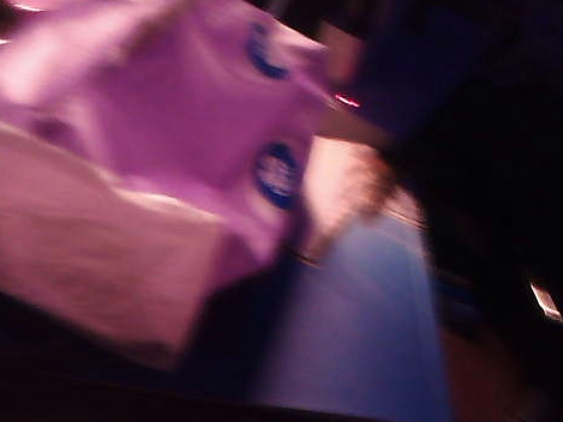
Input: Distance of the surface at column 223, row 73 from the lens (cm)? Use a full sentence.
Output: Relative to the camera, the surface at column 223, row 73 sits at a depth of 18.2 cm.
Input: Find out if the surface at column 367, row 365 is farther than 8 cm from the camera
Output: yes
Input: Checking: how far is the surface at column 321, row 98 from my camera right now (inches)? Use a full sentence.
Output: The estimated depth of the surface at column 321, row 98 from the camera is 8.5 in.
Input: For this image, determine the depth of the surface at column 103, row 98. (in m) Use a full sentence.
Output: The distance from the camera to the surface at column 103, row 98 is 0.141 m.
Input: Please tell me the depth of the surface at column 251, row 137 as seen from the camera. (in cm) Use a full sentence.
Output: From where the picture was taken, the surface at column 251, row 137 is about 18.6 cm away.
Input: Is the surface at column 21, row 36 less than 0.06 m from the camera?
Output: no
